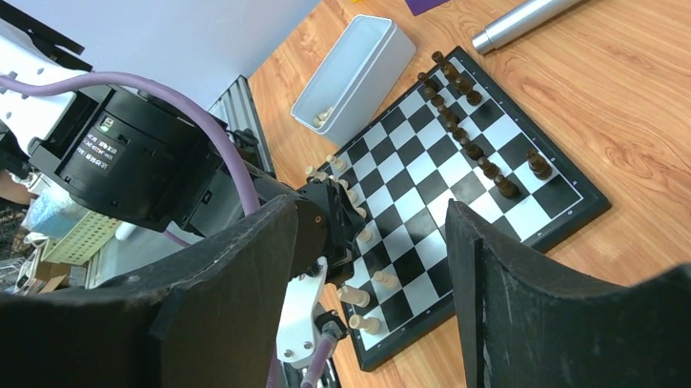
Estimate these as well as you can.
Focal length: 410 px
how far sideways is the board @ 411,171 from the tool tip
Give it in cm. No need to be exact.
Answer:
3 centimeters right
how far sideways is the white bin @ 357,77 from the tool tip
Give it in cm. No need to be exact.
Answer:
3 centimeters left
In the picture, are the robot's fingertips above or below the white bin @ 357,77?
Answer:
below
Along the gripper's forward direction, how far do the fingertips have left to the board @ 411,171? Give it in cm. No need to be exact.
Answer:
21 centimeters
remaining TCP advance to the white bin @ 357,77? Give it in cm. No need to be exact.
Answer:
36 centimeters
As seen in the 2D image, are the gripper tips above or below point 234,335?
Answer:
above
